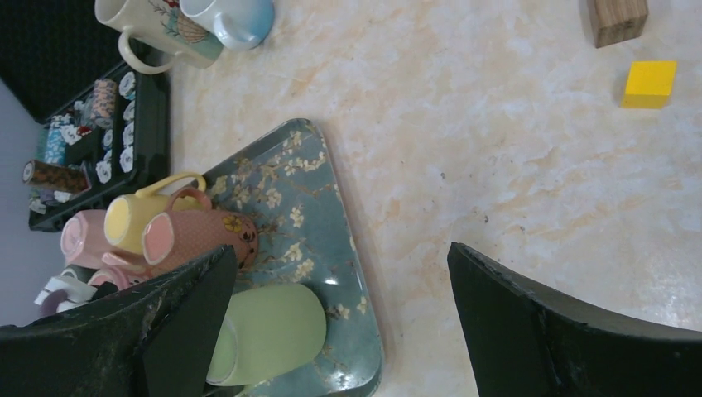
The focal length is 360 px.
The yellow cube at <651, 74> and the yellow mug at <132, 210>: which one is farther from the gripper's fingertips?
The yellow mug.
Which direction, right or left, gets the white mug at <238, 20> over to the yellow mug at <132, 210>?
Left.
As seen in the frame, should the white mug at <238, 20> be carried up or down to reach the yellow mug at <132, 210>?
Down.
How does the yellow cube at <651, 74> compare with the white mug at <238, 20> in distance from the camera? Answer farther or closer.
Closer.
